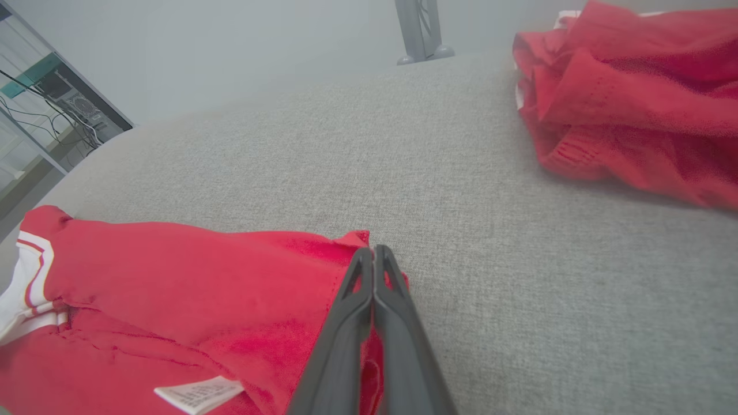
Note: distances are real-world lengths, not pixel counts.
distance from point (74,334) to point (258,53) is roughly 65 cm
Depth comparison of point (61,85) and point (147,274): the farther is point (61,85).
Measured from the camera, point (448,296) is 13 cm away.
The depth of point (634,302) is 11 cm.
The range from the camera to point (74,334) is 18 cm.
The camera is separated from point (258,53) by 63 cm.
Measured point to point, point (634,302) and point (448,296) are 7 cm apart.
